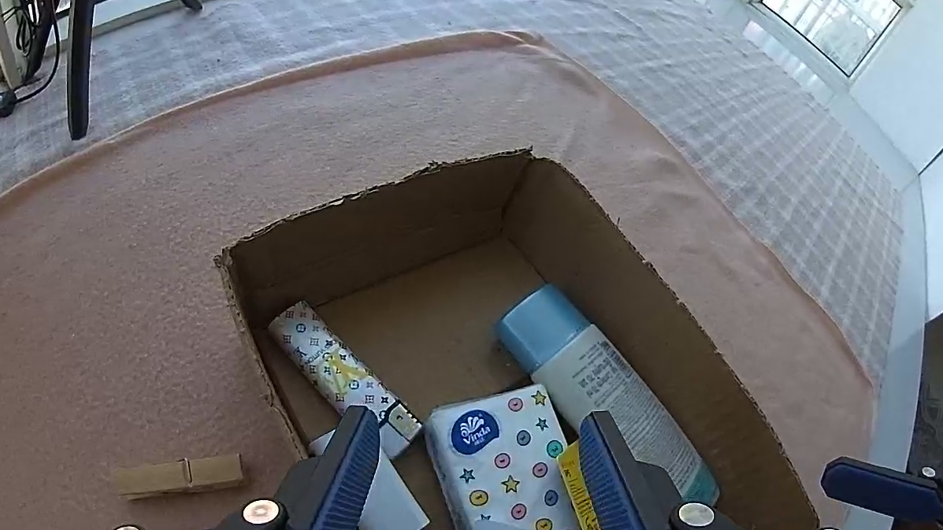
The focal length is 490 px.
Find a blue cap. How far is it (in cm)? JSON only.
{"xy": [540, 327], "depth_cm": 22.2}
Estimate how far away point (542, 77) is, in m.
0.410
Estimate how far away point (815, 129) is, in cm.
64.4
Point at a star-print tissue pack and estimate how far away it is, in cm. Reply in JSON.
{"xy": [496, 448], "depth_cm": 18.5}
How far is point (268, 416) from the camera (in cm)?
19.7
